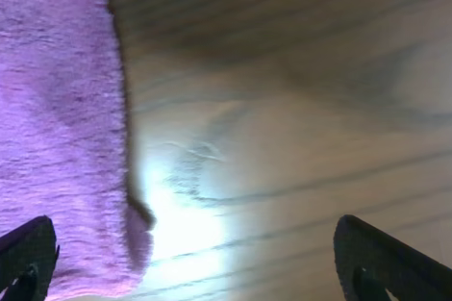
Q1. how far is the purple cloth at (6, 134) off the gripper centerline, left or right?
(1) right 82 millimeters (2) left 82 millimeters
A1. (2)

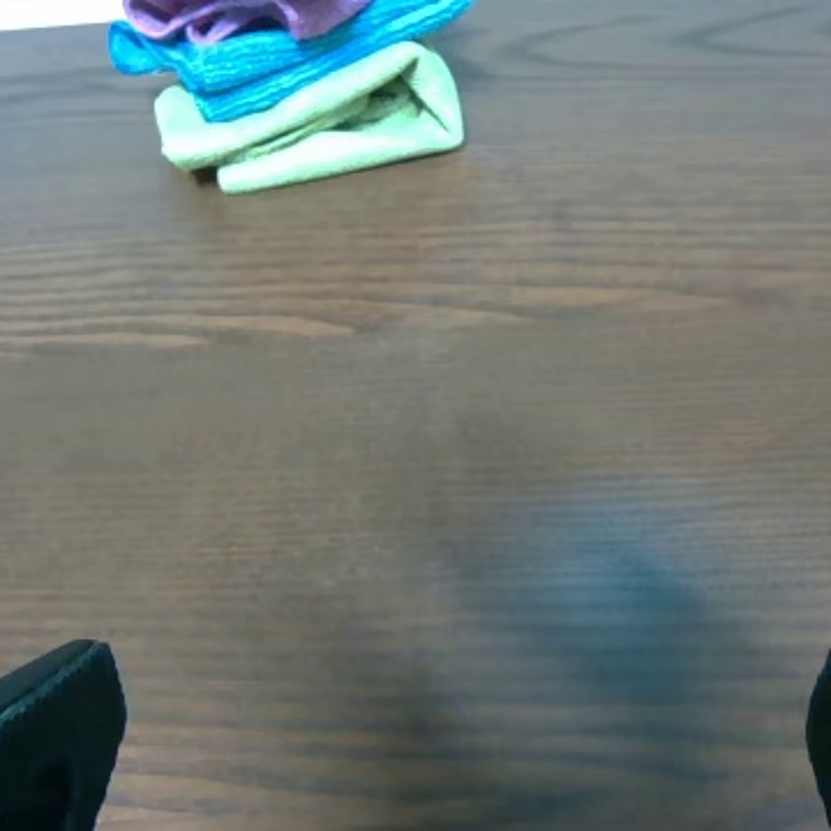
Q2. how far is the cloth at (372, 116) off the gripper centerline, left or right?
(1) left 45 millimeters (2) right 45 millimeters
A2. (1)

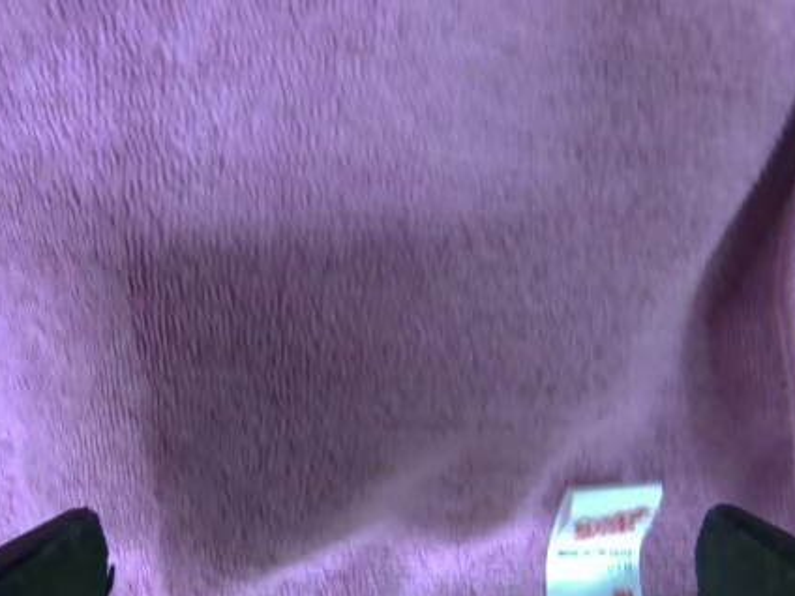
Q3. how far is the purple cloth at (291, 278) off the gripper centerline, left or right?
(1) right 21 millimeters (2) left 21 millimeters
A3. (2)

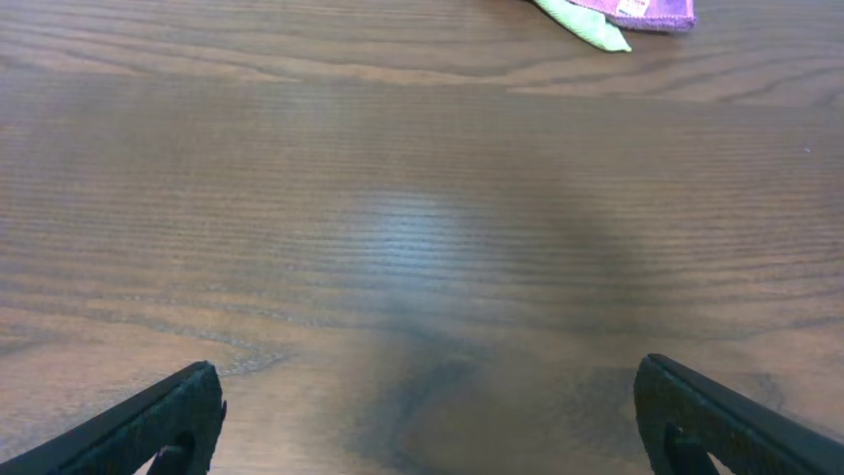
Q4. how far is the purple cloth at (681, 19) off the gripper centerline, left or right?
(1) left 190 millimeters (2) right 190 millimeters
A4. (2)

